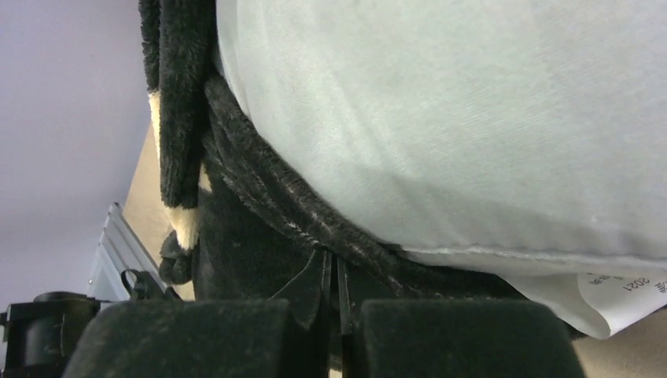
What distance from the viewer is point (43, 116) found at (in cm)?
48.2

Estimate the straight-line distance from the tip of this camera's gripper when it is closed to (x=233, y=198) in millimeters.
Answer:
51

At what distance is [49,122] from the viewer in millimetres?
488

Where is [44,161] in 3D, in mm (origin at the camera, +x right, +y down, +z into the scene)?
(-438, -48, 500)

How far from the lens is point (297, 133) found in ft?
0.360

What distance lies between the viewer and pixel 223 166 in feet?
0.466

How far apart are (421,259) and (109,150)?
60.2 cm

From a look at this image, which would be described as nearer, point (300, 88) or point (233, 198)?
point (300, 88)

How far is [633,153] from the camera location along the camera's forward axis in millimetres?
71

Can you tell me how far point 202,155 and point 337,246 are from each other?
0.082 m

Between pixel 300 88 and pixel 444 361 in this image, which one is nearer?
pixel 444 361

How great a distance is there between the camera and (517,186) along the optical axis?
83 millimetres

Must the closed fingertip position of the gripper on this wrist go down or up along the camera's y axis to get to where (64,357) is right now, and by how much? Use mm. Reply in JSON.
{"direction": "down", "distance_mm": 117}

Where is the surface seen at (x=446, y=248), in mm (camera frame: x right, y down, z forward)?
(32, 16, 102)

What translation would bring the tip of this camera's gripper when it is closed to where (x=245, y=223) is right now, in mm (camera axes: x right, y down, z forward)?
(-40, -13, 2)

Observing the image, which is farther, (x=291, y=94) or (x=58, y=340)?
(x=58, y=340)

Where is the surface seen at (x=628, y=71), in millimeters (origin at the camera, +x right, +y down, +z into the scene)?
(57, -24, 66)

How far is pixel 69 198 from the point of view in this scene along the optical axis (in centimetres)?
53.9

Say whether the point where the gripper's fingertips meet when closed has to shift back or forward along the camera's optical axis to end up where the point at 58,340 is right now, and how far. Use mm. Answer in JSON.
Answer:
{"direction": "forward", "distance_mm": 152}

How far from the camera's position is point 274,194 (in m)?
0.124

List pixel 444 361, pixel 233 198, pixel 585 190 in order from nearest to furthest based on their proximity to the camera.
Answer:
pixel 444 361
pixel 585 190
pixel 233 198

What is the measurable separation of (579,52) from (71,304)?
418 millimetres

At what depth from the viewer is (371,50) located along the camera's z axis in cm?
9.0

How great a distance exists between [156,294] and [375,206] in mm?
426

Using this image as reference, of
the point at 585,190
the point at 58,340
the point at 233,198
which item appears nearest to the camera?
the point at 585,190

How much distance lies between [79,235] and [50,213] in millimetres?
56

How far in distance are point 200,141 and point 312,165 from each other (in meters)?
0.067
